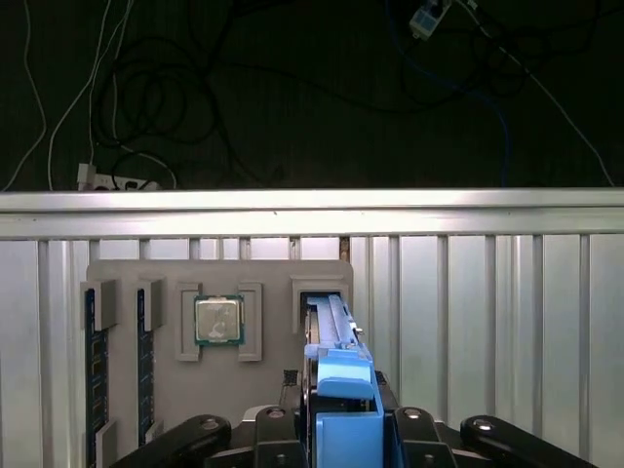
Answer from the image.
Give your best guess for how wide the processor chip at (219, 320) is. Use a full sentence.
The width across the processor chip at (219, 320) works out to 36 mm.

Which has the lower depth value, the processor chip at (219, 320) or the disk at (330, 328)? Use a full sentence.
Of the disk at (330, 328) and the processor chip at (219, 320), the one nearer the lens is the disk.

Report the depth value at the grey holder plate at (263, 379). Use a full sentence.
The grey holder plate at (263, 379) appears at a camera distance of 301 mm.

